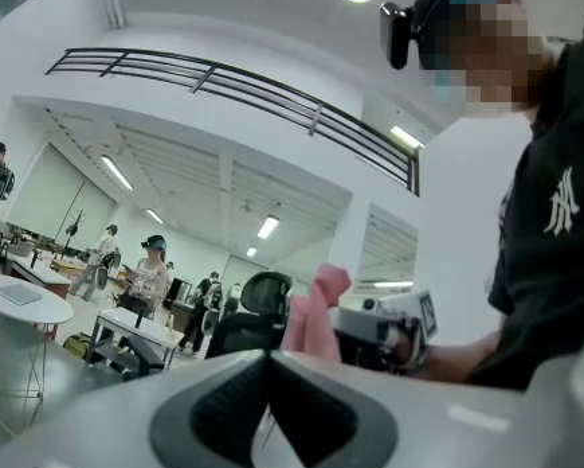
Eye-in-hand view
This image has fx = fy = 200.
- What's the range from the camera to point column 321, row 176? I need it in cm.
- Around 206.5 centimeters.
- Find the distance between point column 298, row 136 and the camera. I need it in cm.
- It's about 212.3 centimeters away.
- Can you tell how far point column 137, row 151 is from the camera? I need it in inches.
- I'd say 107.9 inches.
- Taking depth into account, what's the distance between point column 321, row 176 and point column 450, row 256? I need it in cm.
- roughly 155.6 centimeters
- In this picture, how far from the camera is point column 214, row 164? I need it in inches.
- Around 106.6 inches.
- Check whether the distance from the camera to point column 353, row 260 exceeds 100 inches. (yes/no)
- No
